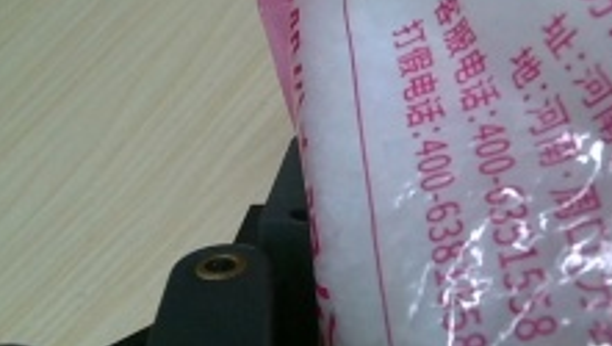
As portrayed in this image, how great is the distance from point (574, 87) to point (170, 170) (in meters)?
0.185

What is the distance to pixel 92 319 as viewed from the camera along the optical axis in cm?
21.8

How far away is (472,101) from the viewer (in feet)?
0.242

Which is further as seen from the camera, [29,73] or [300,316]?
[29,73]

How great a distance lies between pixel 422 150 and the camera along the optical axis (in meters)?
0.075

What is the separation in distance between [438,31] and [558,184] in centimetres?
2.7

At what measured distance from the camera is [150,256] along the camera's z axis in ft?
0.714

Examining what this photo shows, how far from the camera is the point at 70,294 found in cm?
23.0

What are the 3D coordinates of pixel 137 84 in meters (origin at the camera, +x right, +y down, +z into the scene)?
(-0.071, -0.038, 0.269)

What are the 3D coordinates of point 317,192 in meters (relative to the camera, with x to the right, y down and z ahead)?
(0.002, 0.003, 0.083)

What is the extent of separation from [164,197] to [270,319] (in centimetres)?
16.5

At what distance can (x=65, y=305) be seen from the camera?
0.748 ft

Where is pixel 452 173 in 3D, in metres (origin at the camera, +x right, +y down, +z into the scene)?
(0.018, 0.000, 0.071)

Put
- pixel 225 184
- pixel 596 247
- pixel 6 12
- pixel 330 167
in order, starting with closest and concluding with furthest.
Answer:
1. pixel 596 247
2. pixel 330 167
3. pixel 225 184
4. pixel 6 12

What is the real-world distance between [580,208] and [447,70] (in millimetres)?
26

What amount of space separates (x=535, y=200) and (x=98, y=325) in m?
0.185

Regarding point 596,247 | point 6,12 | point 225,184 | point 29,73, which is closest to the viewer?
point 596,247

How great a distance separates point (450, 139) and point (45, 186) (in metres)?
0.231

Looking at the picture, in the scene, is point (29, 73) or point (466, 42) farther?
point (29, 73)

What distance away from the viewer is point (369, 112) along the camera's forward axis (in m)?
0.081

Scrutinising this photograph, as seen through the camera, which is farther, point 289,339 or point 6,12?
point 6,12

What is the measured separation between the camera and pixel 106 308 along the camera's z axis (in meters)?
0.217

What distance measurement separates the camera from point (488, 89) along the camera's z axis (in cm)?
7.3
